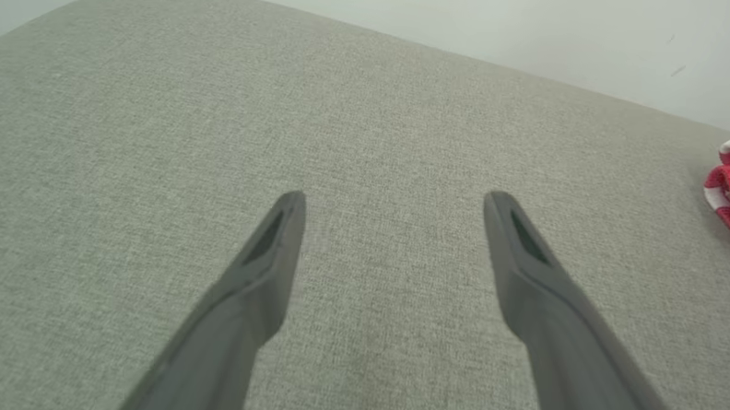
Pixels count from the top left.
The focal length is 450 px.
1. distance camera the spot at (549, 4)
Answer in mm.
497 millimeters
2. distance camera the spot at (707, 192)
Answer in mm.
277 millimeters
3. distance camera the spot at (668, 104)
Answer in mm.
554 millimeters
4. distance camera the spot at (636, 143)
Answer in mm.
315 millimeters
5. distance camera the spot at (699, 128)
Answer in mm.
377 millimeters
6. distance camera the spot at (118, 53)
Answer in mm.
288 millimeters
